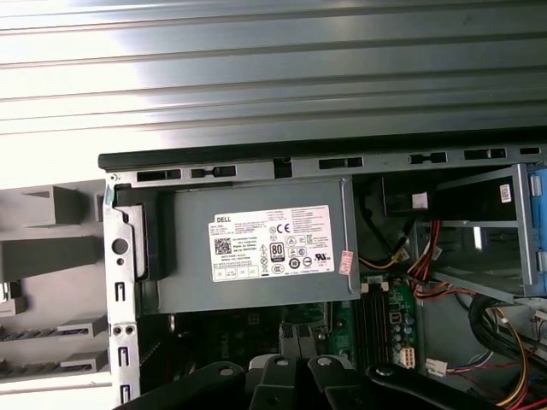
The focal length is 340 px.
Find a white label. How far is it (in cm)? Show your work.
Pixel: (274, 243)
Edge pixels: (211, 249), (331, 238)
Size in the image = sqrt((331 - 211)**2 + (249 - 238)**2) = 121 px
True size ~ 7.7 cm
Depth = focal length * true size / size in the image = 340 * 7.7 / 121 = 21.6 cm
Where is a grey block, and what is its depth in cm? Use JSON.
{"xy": [26, 258], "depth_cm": 25.2}
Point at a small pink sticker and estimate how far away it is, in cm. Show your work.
Pixel: (346, 260)
Edge pixels: (344, 274), (348, 251)
Size in the image = sqrt((348 - 344)**2 + (274 - 251)**2) = 23 px
True size ~ 1.5 cm
Depth = focal length * true size / size in the image = 340 * 1.5 / 23 = 22.2 cm
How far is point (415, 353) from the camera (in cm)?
35.2
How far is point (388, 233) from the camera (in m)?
0.367
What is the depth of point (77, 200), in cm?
36.3
